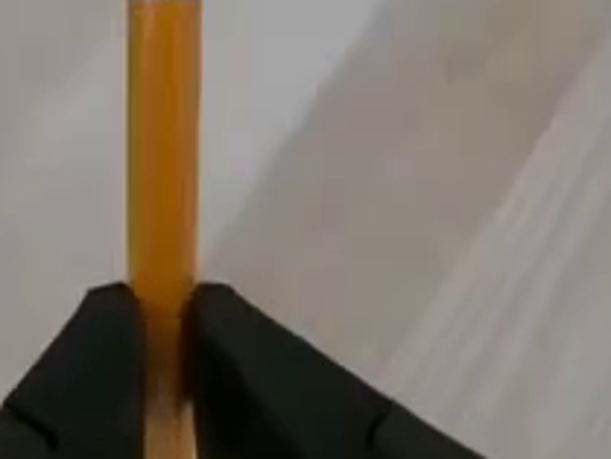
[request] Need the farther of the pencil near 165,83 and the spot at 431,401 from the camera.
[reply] The spot at 431,401
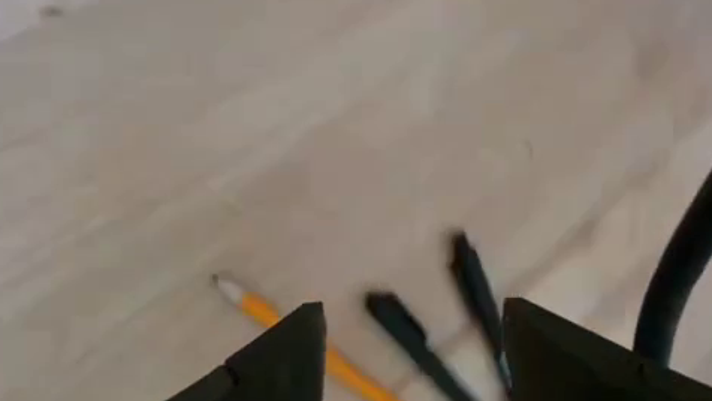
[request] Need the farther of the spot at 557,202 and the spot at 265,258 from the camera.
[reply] The spot at 557,202
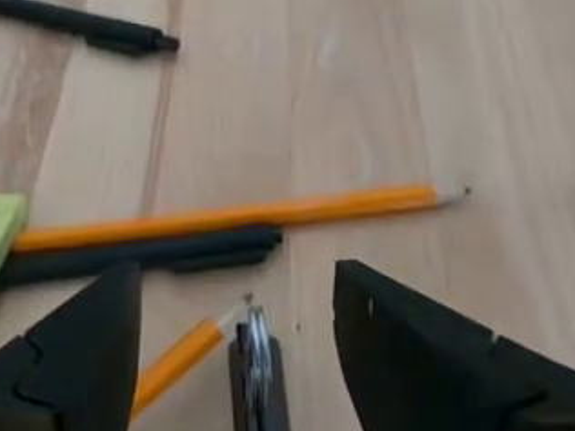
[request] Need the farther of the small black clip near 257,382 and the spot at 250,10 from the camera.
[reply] The spot at 250,10
